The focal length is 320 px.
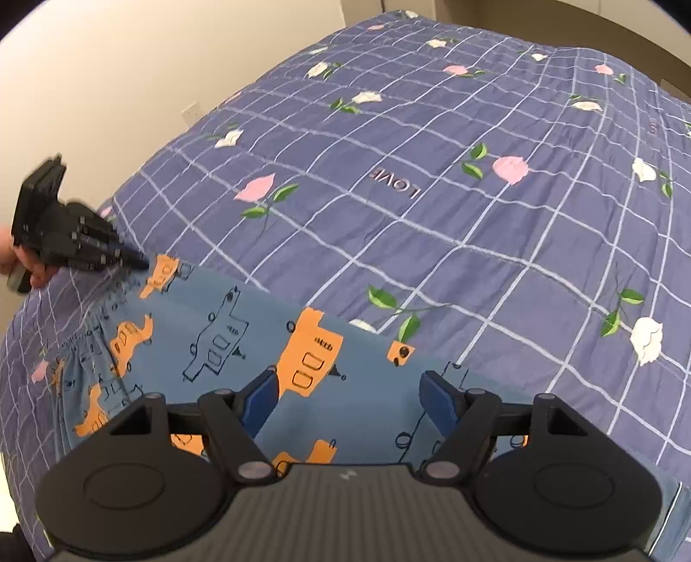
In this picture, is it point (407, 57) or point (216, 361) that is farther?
point (407, 57)

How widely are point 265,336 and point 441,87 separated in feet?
1.46

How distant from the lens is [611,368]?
17.4 cm

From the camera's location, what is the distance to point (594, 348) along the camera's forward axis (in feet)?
0.60

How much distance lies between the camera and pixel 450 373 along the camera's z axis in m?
0.20

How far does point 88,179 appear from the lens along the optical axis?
34.33 inches

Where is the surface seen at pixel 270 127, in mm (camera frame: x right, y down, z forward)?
(-119, -255, 419)

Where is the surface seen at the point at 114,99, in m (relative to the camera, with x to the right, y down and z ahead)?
(-0.881, -0.747, 0.771)

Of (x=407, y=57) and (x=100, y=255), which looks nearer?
(x=100, y=255)

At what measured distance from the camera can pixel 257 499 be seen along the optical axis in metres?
0.04

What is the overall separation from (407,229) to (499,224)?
0.09 metres

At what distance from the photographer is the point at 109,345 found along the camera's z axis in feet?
0.92

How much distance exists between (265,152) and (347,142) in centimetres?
11.2

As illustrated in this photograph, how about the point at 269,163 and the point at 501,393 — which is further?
the point at 269,163

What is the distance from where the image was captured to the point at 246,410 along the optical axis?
94mm

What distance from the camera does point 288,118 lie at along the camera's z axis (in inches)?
16.63

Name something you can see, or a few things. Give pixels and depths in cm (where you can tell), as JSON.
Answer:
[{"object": "beige wall", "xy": [108, 65]}, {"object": "pants", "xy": [242, 342], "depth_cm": 25.8}]

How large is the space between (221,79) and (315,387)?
142.7 cm
